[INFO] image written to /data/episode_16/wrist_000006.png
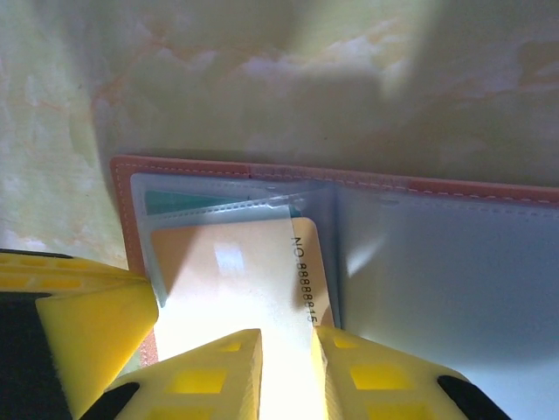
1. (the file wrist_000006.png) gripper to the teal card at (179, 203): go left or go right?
left
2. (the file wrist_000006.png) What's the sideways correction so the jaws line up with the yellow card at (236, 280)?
left by 1.6 centimetres
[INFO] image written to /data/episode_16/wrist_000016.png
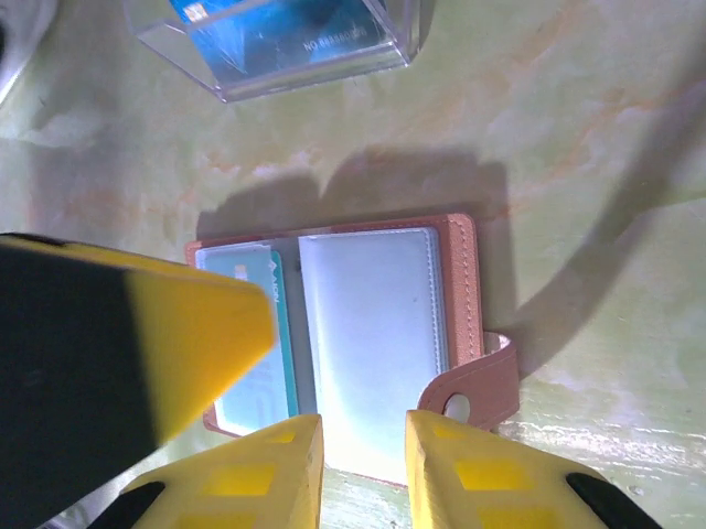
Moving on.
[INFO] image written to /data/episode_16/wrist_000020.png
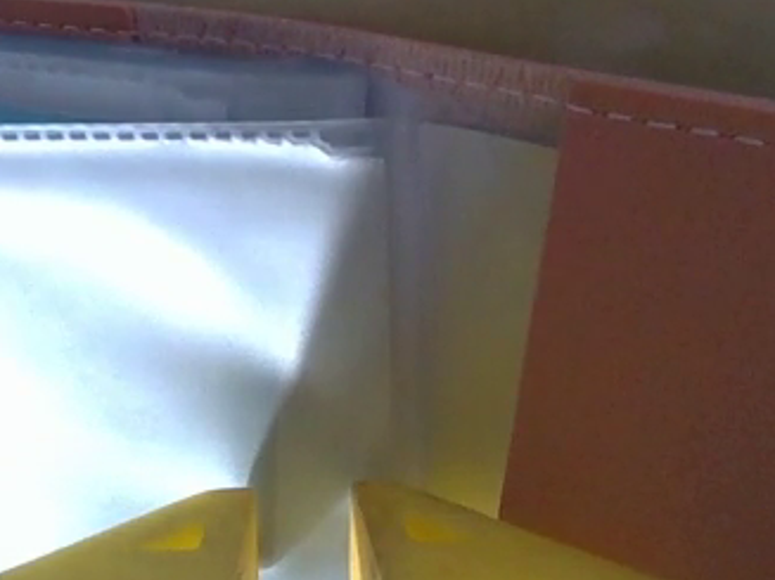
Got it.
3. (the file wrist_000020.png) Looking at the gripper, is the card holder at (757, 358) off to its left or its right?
right
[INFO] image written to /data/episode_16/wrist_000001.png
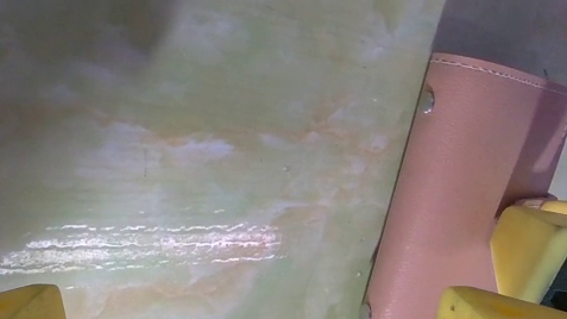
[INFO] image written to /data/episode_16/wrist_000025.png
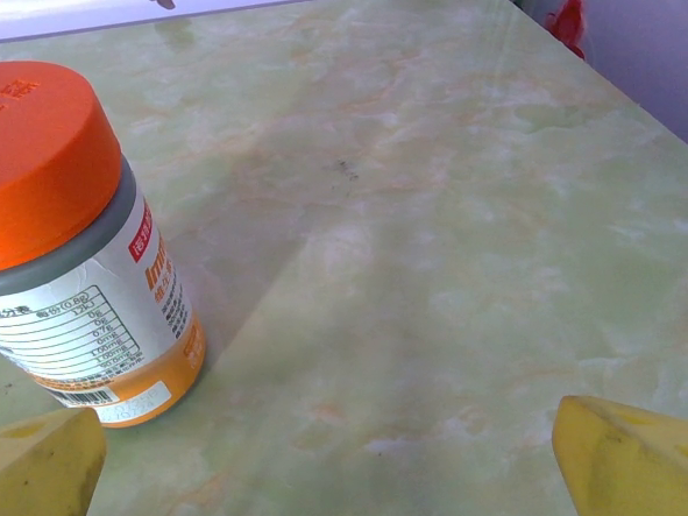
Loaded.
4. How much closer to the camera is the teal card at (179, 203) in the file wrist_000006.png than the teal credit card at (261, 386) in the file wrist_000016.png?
8.5 centimetres
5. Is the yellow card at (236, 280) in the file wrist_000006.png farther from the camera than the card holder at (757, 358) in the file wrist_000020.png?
yes
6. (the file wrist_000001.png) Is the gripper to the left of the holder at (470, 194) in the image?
yes
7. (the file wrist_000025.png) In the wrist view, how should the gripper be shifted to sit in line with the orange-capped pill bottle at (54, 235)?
left by 5.5 centimetres / up by 3.6 centimetres
